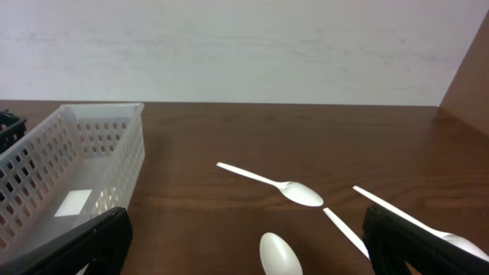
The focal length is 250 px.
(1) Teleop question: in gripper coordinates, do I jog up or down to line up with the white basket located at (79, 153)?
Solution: You'd move down.
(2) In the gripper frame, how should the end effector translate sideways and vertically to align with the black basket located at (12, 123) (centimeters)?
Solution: It's 32.0 centimeters left and 5.4 centimeters down in the gripper's frame.
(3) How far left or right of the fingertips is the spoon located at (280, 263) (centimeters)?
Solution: 3.9 centimeters right.
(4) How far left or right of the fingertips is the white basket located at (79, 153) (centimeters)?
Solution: 26.3 centimeters left.
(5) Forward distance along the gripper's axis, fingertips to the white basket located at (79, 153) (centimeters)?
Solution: Roughly 27.3 centimeters.
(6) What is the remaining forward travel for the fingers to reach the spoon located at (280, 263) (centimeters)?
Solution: Approx. 10.3 centimeters.
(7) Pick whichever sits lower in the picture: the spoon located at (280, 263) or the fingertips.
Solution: In the picture, the spoon located at (280, 263) appears lower than the fingertips.
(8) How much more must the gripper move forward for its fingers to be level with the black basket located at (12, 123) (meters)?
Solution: 0.243 meters more.
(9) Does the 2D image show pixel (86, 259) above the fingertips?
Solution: No.
